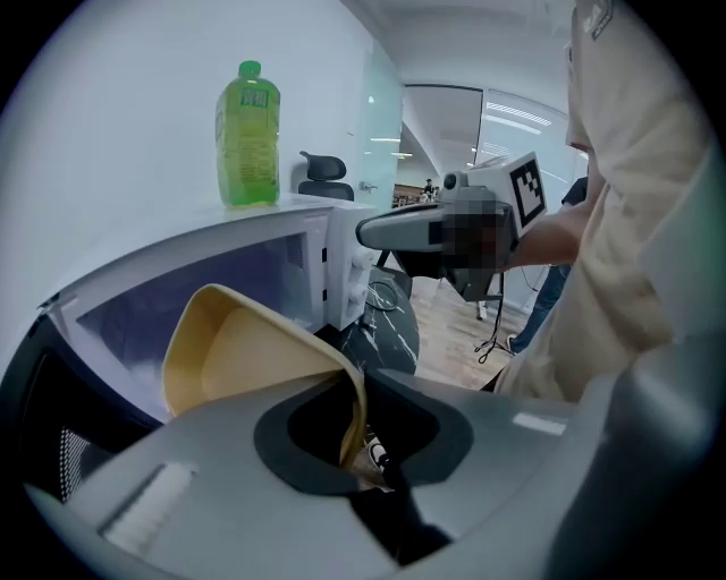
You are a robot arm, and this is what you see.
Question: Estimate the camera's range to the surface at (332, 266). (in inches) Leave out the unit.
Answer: 10.7

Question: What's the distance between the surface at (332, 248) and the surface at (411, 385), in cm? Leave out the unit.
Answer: 22.1

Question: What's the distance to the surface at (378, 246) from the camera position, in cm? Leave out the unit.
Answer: 14.4

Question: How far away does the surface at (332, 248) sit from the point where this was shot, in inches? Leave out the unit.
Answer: 10.1

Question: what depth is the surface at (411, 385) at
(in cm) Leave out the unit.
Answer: 7.7

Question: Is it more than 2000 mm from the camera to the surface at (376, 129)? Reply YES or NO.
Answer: NO

